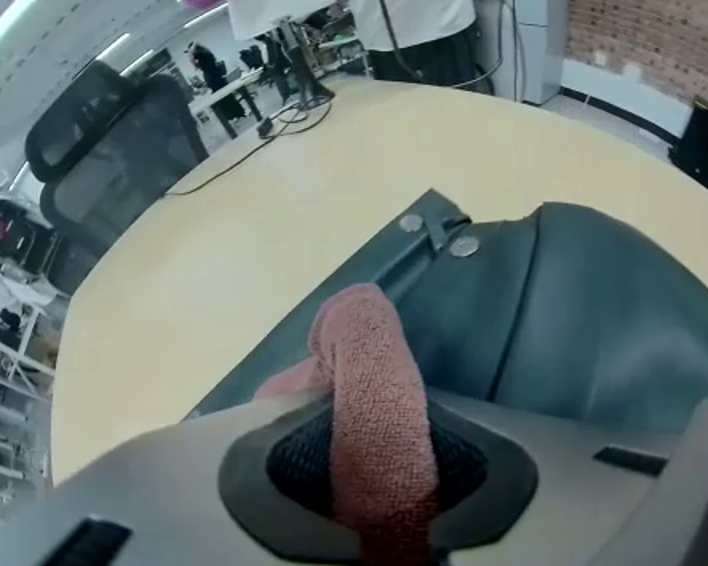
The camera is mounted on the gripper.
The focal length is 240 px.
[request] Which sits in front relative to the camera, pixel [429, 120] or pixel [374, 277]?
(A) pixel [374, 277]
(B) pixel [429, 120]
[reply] (A) pixel [374, 277]
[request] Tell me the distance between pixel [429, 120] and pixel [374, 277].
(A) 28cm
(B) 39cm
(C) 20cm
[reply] (A) 28cm
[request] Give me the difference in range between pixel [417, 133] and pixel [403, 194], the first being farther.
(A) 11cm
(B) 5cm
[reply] (B) 5cm
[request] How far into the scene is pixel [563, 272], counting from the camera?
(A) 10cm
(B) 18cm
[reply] (A) 10cm
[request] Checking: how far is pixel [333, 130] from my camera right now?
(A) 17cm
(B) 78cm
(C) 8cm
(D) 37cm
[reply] (D) 37cm
